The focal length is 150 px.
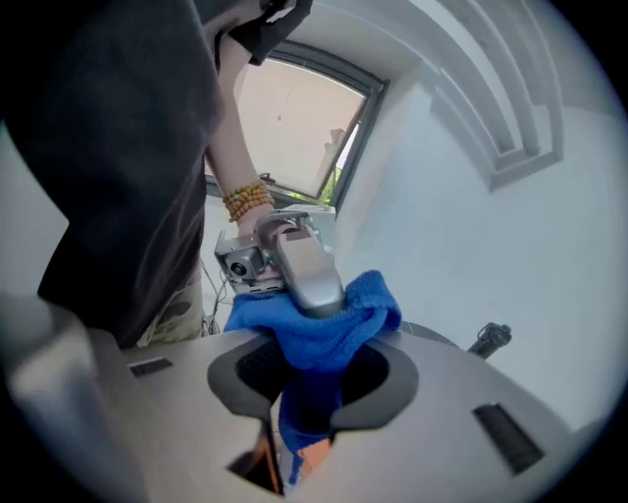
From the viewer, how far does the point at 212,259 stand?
3.056 feet

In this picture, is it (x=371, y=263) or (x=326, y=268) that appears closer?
(x=326, y=268)

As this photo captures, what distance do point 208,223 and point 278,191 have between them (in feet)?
1.76

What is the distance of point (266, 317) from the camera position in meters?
0.07

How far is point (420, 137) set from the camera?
44.8 centimetres

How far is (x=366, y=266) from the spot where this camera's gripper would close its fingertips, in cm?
64.1

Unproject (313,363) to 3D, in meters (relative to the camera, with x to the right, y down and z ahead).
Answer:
(0.000, 0.056, 0.061)

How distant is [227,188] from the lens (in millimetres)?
216

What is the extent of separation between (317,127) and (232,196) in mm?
891

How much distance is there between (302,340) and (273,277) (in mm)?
99

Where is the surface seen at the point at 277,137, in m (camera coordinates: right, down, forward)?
(-0.235, -0.713, 0.799)

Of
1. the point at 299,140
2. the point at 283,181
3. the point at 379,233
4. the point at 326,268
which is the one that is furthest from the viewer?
the point at 283,181

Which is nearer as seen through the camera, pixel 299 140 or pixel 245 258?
pixel 245 258

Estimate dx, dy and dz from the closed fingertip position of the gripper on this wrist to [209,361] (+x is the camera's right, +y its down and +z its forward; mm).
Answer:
(-38, -5, -60)

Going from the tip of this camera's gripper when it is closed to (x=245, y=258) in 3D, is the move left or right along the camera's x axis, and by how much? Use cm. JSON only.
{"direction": "left", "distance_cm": 6.1}

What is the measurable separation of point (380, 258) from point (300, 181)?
764 mm

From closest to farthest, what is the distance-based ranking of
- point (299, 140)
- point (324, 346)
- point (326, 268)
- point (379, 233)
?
point (324, 346) < point (326, 268) < point (379, 233) < point (299, 140)

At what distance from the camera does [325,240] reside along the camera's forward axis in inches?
7.08

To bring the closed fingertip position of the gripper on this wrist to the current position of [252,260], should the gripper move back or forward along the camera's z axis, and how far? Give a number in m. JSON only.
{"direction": "forward", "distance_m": 0.036}

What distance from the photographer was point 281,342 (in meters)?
0.08

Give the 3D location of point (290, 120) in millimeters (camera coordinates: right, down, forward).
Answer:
(-142, -790, 736)

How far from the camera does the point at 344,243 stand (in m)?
0.68

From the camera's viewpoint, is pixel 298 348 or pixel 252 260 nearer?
pixel 298 348

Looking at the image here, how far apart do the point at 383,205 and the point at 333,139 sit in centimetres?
60.7

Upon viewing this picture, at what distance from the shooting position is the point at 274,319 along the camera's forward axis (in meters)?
0.07

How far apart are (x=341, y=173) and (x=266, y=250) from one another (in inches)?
29.37

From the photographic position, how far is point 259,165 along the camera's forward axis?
2.964 ft
